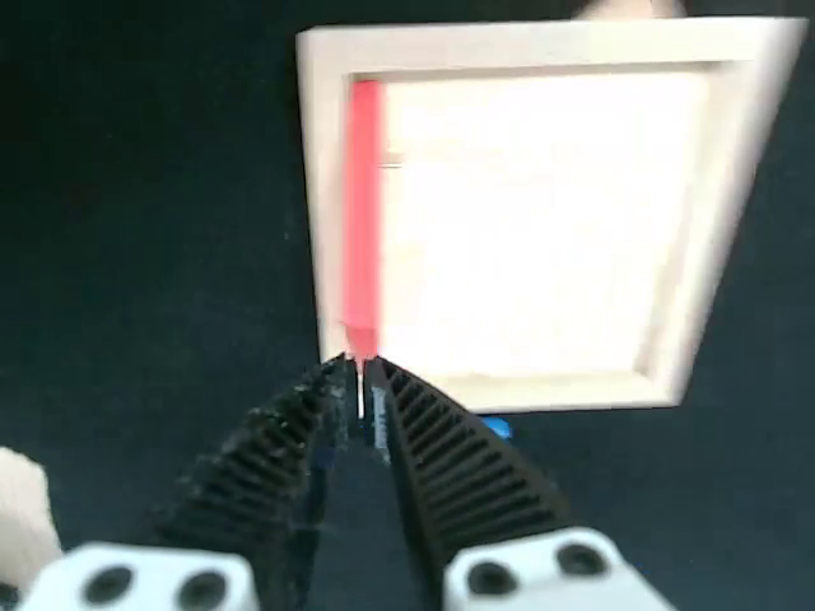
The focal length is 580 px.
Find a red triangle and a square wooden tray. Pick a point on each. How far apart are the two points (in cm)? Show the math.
Red triangle: at (362, 217), depth: about 17.0 cm
Square wooden tray: at (511, 49), depth: about 15.7 cm
Gap in the image plane: about 6.0 cm
Depth gap = 17.0 - 15.7 = 1.3 cm
Distance = sqrt(gap in the image plane^2 + depth gap^2) = sqrt(6.0^2 + 1.3^2) = 6.1 cm
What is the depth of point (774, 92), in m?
0.173
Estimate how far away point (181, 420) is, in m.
0.203
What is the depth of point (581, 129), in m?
0.171
